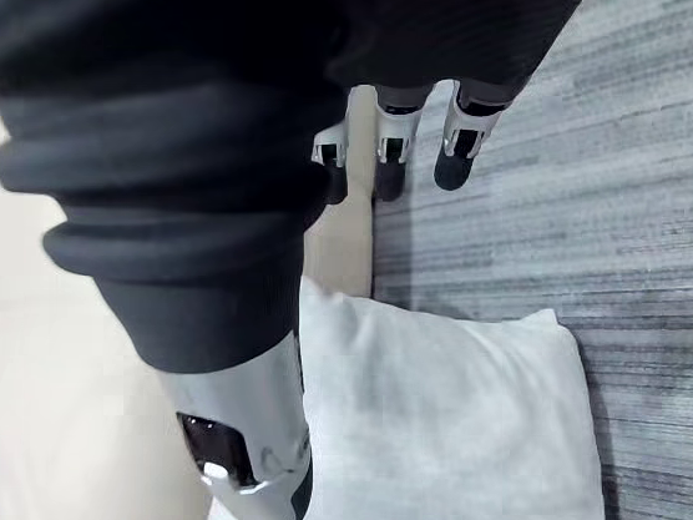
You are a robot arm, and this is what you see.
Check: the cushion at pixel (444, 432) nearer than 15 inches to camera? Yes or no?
yes

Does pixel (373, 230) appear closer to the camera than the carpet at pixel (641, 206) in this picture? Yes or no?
no

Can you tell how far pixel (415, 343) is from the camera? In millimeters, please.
Somewhere near 322 millimeters.

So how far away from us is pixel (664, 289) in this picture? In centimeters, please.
Roughly 38.8 centimeters.

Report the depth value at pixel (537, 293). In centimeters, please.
I'd say 45.0 centimeters.

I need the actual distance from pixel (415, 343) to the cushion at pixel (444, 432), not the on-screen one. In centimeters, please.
My estimate is 7.1 centimeters.

